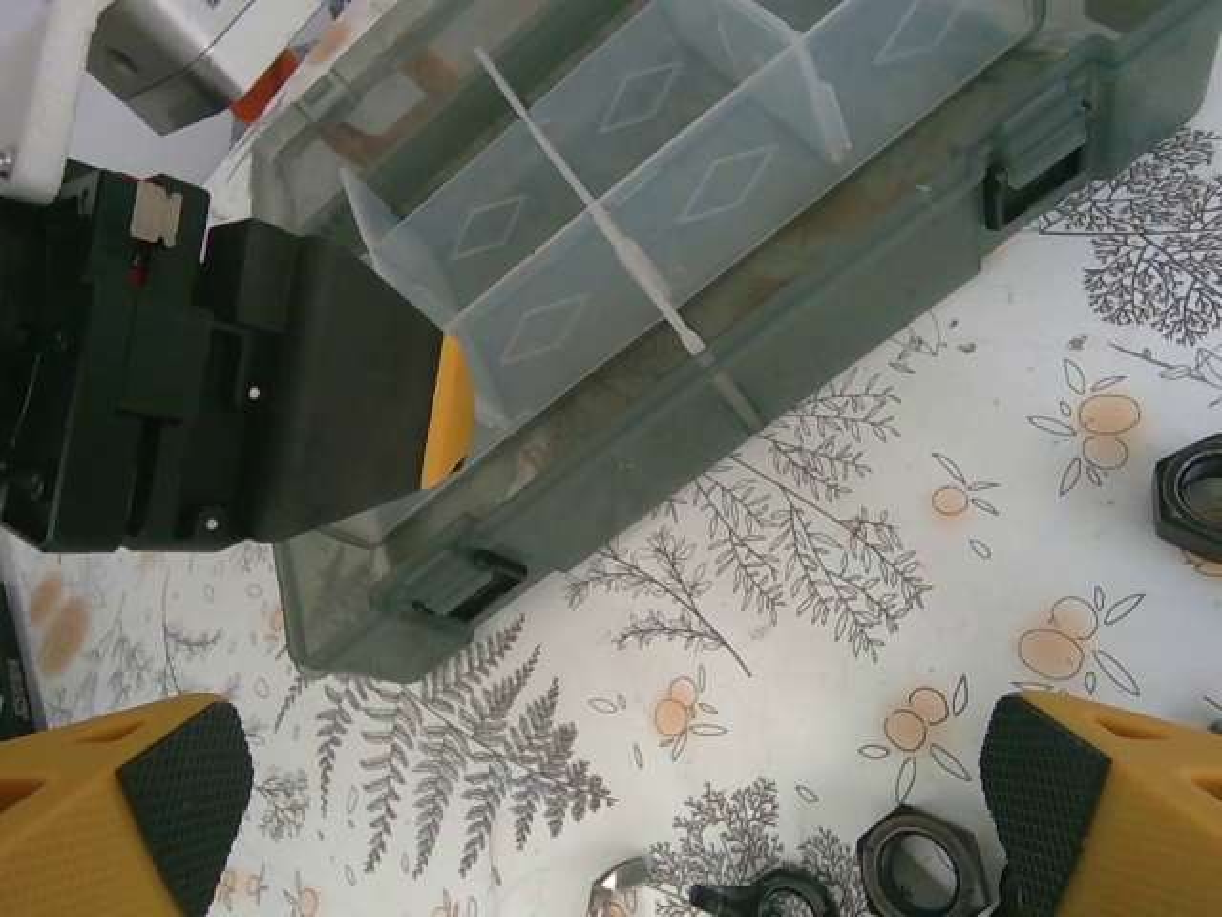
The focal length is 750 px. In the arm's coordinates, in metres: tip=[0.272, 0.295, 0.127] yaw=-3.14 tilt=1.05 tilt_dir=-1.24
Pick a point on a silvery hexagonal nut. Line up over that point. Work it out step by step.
Silvery hexagonal nut: at (905, 822)
Where the gripper would land: (845, 796)
Gap right in the picture ≈ 0.016 m
Gap up in the picture ≈ -0.007 m
Picture right, in the arm's axes = (cos(yaw), sin(yaw)) = (cos(-3.14), sin(-3.14)) = (-1.000, -0.002)
Picture up, in the arm's axes = (-sin(yaw), cos(yaw)) = (0.002, -1.000)
Move = gap right * picture right + gap up * picture up = 0.016 * (-1.000, -0.002) + (-0.007) * (0.002, -1.000) = (-0.016, 0.007) m
Target = tip + move = (0.272, 0.295) + (-0.016, 0.007) = (0.256, 0.302) m
Distance to move = sqrt((-0.016)^2 + 0.007^2) = 0.017 m
Lined up before moving (within 0.02 m)? 0.017 < 0.02, so yes
